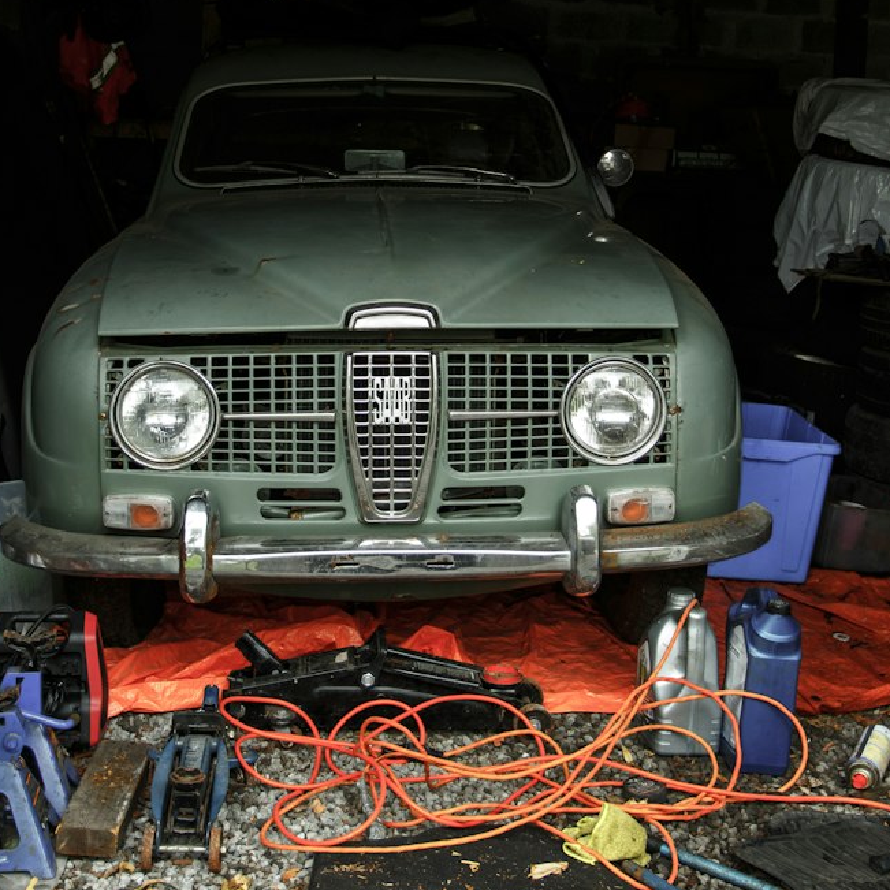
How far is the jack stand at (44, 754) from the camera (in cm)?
281.2
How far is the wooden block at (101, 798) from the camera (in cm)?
283.2
